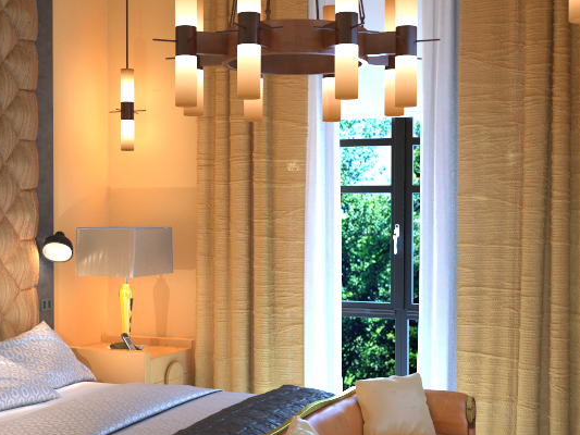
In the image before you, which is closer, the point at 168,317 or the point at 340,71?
the point at 340,71

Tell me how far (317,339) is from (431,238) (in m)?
0.93

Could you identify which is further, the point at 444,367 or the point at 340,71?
the point at 444,367

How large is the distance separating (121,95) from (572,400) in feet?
11.0

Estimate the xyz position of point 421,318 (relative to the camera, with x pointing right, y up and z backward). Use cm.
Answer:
(78, -60, -572)

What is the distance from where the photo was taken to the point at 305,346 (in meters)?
5.92

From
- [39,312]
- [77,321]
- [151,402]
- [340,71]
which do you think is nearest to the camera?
[340,71]

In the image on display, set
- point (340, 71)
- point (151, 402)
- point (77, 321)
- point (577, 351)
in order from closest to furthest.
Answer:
point (340, 71) < point (151, 402) < point (577, 351) < point (77, 321)

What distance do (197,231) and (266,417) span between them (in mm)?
2042

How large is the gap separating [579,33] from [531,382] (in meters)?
1.93

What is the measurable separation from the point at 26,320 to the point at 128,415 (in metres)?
1.46

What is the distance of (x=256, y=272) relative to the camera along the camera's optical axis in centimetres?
597

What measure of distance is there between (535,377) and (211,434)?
2.18m

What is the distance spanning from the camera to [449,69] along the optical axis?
5611 millimetres

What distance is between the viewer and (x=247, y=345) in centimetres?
603

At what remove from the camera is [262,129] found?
19.6ft

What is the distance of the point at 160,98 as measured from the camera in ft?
21.2

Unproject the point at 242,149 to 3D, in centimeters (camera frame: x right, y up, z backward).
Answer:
(-30, 42, -600)

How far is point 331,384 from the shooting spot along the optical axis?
19.5 feet

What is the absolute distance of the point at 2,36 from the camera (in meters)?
5.42

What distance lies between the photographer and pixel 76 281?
626cm

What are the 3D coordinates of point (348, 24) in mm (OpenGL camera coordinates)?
(217, 715, -3599)

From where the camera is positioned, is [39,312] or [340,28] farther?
[39,312]
